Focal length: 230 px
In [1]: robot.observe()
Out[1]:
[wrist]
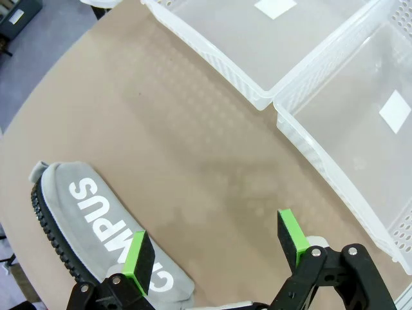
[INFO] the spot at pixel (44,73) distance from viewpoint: 1443 mm
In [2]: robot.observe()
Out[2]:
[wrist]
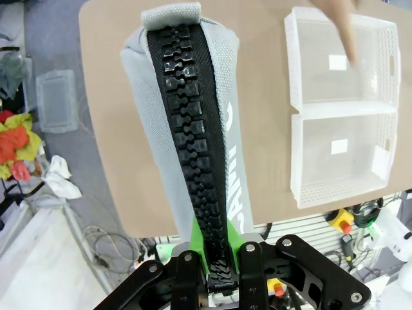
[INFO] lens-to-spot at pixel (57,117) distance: 1274 mm
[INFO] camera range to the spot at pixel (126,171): 520 mm
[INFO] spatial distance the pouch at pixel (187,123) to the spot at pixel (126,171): 465 mm
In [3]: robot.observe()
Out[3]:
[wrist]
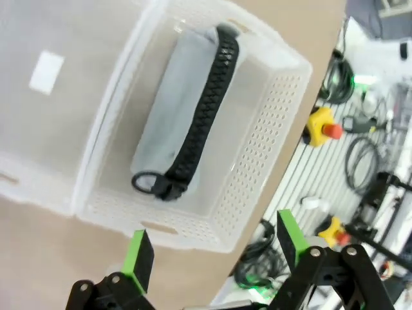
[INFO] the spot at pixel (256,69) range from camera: 333 mm
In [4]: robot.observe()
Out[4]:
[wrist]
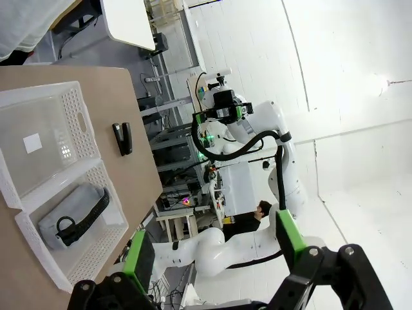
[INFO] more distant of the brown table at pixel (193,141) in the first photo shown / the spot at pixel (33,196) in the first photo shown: the brown table at pixel (193,141) in the first photo shown
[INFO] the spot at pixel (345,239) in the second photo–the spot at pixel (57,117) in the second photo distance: 1706 mm
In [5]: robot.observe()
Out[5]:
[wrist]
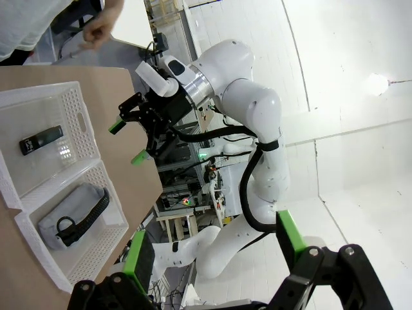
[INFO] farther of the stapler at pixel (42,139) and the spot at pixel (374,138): the spot at pixel (374,138)
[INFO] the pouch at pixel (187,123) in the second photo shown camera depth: 93 mm
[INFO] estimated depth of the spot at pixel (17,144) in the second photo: 1143 mm
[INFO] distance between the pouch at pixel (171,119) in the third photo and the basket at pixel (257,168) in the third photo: 134 mm
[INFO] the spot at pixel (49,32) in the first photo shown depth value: 1512 mm
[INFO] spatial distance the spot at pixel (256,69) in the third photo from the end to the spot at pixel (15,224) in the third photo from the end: 444 mm
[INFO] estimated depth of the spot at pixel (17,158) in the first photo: 295 mm
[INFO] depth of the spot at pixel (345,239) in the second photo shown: 805 mm
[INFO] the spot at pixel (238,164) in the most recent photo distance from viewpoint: 2664 mm
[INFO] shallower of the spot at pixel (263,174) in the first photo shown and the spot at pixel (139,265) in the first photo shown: the spot at pixel (139,265) in the first photo shown
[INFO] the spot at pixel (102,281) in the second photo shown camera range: 1748 mm
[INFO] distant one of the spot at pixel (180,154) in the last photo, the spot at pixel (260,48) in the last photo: the spot at pixel (260,48) in the last photo
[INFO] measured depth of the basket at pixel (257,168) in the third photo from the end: 317 mm
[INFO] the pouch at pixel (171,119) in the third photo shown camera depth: 289 mm
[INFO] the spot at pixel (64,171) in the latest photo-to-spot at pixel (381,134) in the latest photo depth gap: 3143 mm
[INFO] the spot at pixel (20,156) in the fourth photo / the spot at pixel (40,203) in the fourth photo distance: 124 mm
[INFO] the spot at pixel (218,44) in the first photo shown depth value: 260 mm
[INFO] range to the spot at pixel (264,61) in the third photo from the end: 327 mm
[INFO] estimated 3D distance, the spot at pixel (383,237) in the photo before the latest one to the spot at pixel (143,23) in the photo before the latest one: 3747 mm
